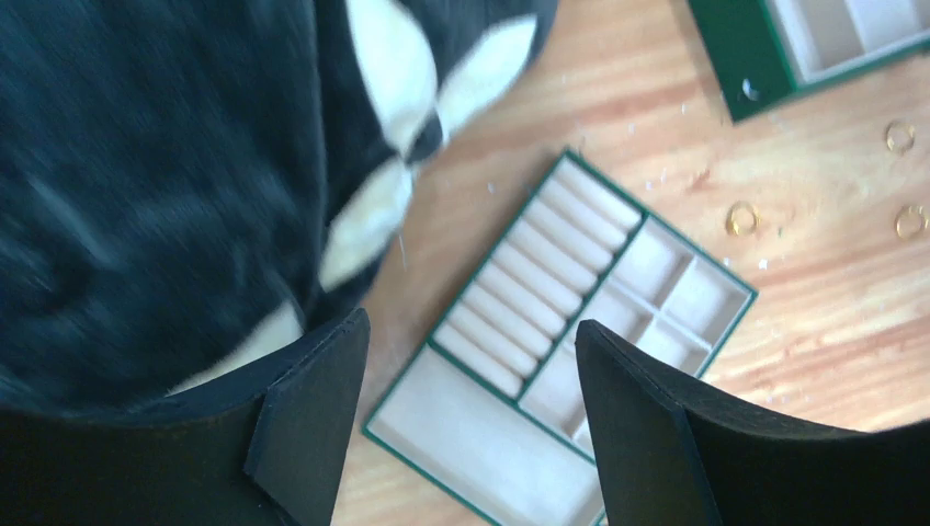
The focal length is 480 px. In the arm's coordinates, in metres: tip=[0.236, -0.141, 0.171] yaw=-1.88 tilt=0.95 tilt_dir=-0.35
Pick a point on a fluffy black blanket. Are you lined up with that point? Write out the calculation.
Fluffy black blanket: at (224, 128)
Spot straight below the gripper: (459, 315)
Error right in the picture ≈ -0.075 m
Error up in the picture ≈ 0.056 m
Picture right, in the arm's axes = (cos(yaw), sin(yaw)) = (cos(-1.88), sin(-1.88)) = (-0.304, -0.953)
Picture up, in the arm's axes = (-sin(yaw), cos(yaw)) = (0.953, -0.304)
Move = error right · picture right + error up · picture up = -0.075 · (-0.304, -0.953) + 0.056 · (0.953, -0.304) = (0.076, 0.054) m
Target = tip + move = (0.236, -0.141) + (0.076, 0.054) = (0.312, -0.087) m
Length of the move = √(0.076² + 0.054²) = 0.093 m
Lined up (within 0.02 m)? 0.093 ≥ 0.02, so no
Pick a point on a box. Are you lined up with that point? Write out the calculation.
Box: at (479, 419)
Spot straight below the gripper: (459, 315)
Error right in the picture ≈ 0.014 m
Error up in the picture ≈ -0.067 m
Picture right, in the arm's axes = (cos(yaw), sin(yaw)) = (cos(-1.88), sin(-1.88)) = (-0.304, -0.953)
Picture up, in the arm's axes = (-sin(yaw), cos(yaw)) = (0.953, -0.304)
Move = error right · picture right + error up · picture up = 0.014 · (-0.304, -0.953) + (-0.067) · (0.953, -0.304) = (-0.068, 0.007) m
Target = tip + move = (0.236, -0.141) + (-0.068, 0.007) = (0.168, -0.134) m
Length of the move = √((-0.068)² + 0.007²) = 0.068 m
Lined up (within 0.02 m)? 0.068 ≥ 0.02, so no
